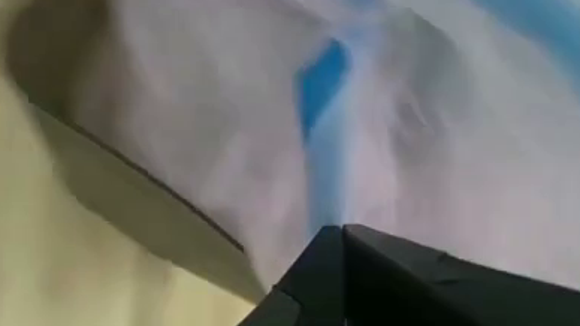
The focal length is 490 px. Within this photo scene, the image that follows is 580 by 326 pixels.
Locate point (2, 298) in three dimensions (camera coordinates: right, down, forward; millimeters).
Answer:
(-199, 94, 334)

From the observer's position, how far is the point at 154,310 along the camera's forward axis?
0.386 m

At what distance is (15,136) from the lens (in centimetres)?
35.1

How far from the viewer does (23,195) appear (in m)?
0.349

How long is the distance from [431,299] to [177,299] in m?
0.362

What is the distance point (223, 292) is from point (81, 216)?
133 mm

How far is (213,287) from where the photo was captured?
0.414 metres

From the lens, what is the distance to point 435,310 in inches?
2.58

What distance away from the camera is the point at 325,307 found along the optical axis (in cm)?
6.9

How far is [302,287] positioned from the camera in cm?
7.5

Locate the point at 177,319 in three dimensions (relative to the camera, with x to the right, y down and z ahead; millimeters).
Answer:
(-92, 127, 394)

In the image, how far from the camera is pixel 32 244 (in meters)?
0.348

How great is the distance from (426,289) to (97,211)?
338 millimetres

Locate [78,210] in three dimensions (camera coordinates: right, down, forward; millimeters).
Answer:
(-160, 36, 367)

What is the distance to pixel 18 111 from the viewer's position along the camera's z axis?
35.4cm
